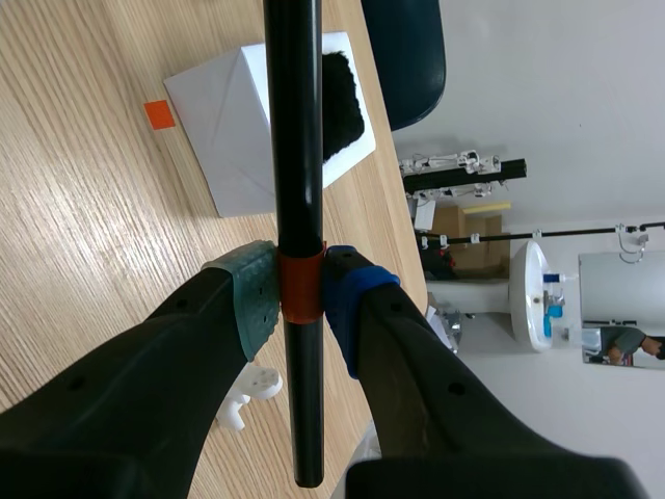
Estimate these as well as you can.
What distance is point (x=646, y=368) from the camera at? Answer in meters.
Estimated at 1.983 meters.
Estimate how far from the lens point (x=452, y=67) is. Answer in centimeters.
About 149.1 centimeters.
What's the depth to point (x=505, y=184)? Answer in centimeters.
211.2 centimeters from the camera.
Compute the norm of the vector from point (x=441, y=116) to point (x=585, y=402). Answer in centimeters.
Somewhere around 162.3 centimeters.
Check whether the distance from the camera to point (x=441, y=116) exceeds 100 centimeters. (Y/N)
Y
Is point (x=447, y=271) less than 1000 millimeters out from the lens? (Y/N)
N
